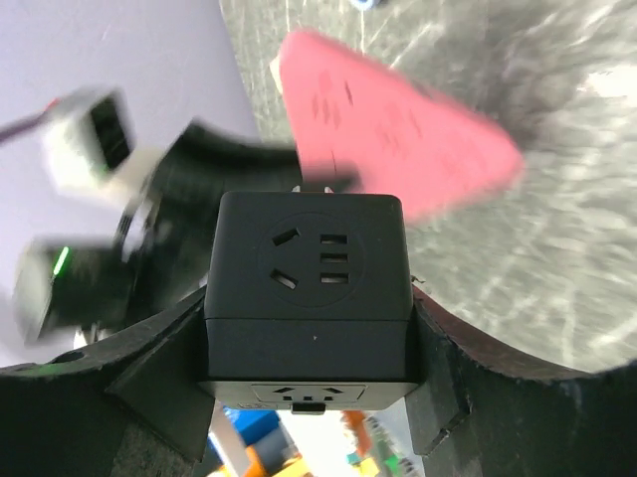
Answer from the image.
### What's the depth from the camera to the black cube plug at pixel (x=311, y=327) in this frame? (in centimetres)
10.3 cm

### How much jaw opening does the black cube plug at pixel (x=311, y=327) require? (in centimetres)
5.6 cm

